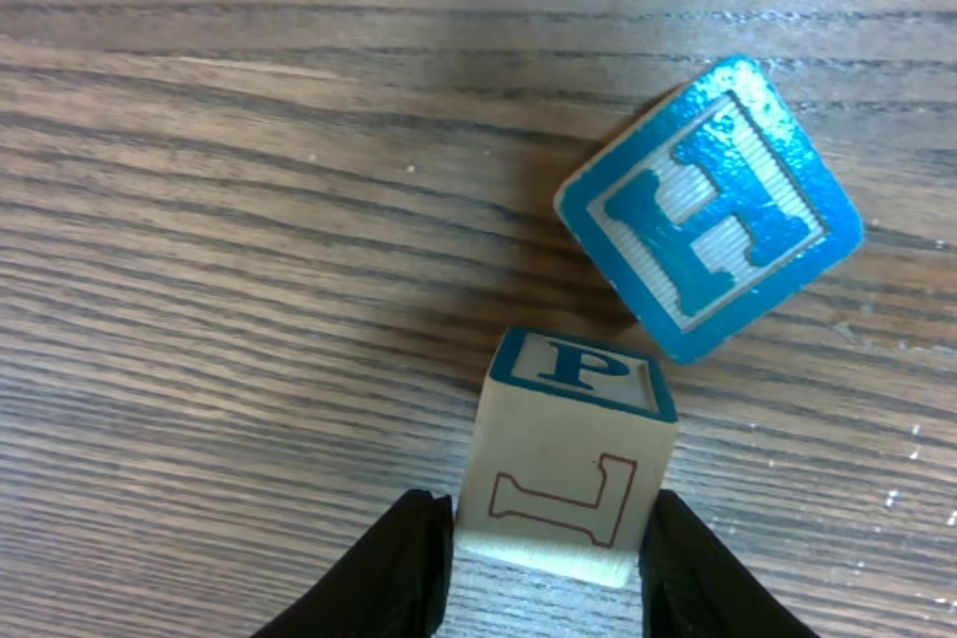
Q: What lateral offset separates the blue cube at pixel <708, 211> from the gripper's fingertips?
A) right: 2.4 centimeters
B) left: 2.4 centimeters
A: A
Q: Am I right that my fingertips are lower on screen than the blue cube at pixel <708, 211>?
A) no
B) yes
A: B
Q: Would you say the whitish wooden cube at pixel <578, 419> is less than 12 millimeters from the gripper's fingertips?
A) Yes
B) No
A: B
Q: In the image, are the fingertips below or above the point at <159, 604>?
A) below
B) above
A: B
